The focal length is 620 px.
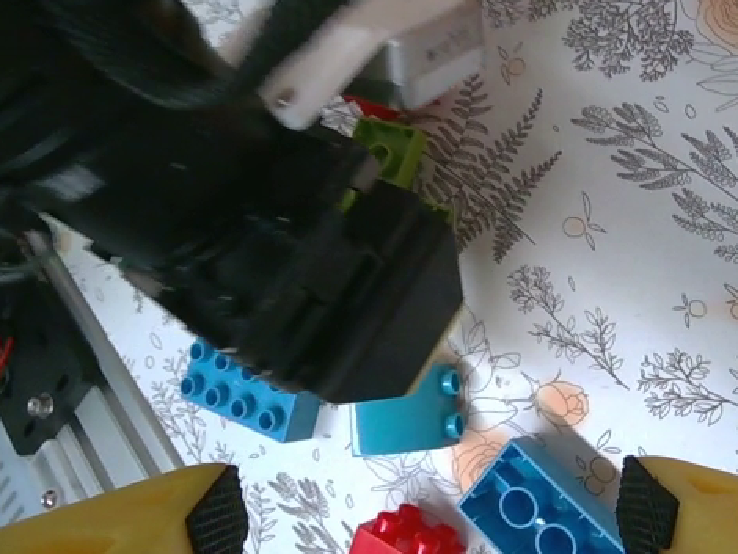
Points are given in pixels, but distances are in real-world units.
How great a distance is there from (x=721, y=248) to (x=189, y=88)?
174 mm

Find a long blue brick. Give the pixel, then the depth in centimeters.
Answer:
(553, 540), 19.5 centimeters

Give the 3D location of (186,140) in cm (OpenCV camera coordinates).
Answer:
(-3.9, -2.9, 13.4)

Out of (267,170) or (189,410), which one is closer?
(267,170)

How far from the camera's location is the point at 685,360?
0.651 ft

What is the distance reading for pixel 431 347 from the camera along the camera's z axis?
19.1 cm

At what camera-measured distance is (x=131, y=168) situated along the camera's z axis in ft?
0.43

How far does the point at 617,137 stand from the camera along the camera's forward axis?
221 mm

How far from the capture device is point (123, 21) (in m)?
0.11

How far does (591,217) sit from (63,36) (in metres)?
0.18

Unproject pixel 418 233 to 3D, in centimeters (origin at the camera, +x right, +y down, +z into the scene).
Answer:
(1.4, -1.2, 17.0)

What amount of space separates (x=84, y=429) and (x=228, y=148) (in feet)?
0.88

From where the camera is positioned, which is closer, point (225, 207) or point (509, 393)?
point (225, 207)

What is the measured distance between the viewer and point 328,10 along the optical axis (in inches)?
3.92

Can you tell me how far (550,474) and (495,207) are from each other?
0.339 feet

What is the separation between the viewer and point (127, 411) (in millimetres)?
336

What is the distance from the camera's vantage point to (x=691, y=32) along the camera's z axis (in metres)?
0.21

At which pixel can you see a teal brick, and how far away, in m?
(407,419), 0.223 m

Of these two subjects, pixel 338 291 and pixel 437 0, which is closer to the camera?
pixel 338 291
